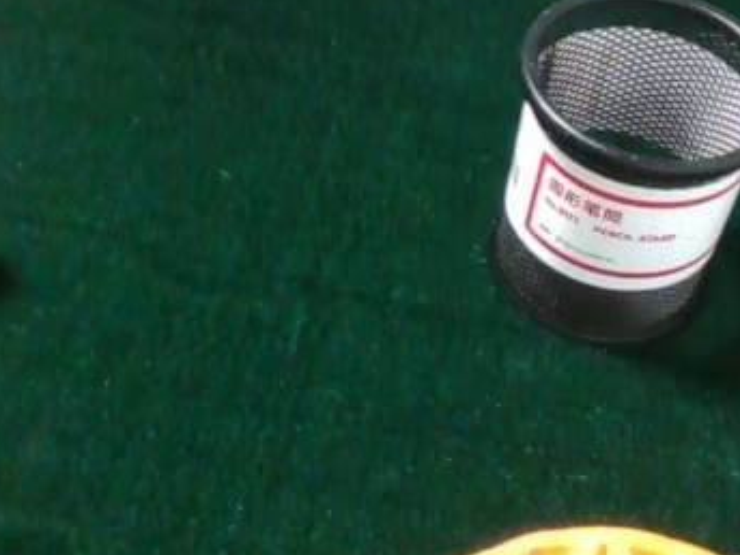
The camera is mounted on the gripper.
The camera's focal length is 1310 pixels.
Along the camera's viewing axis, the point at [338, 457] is 44.0 centimeters out.
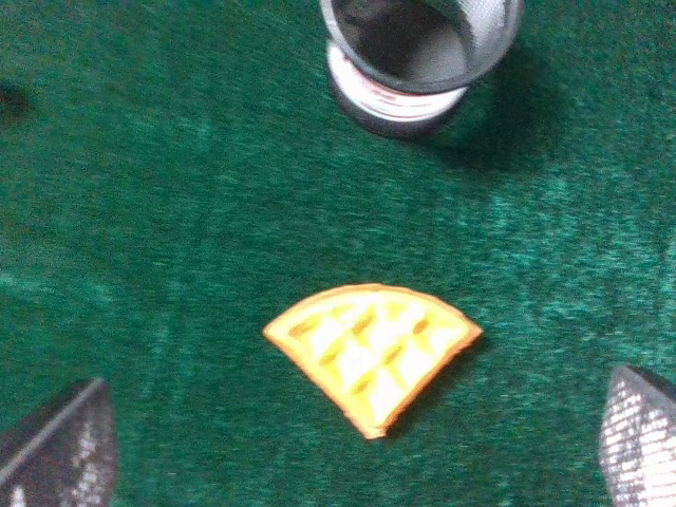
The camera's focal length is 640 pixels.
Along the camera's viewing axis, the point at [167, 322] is 37.8 centimeters out.
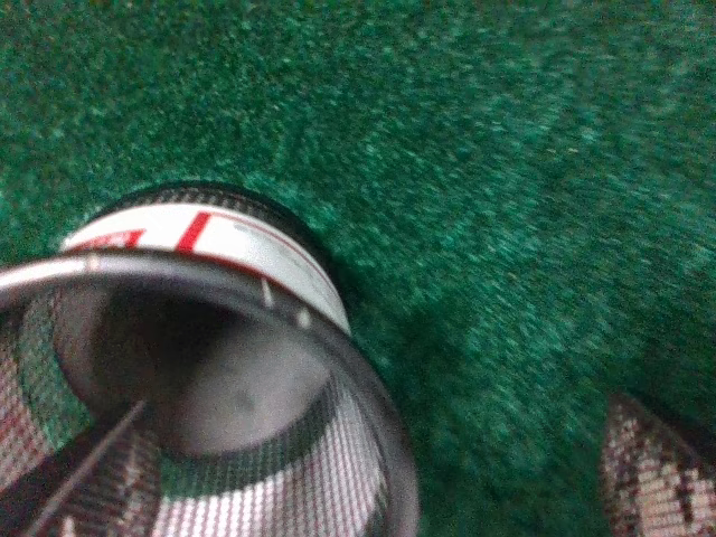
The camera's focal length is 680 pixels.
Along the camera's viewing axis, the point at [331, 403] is 19.5 centimeters out.
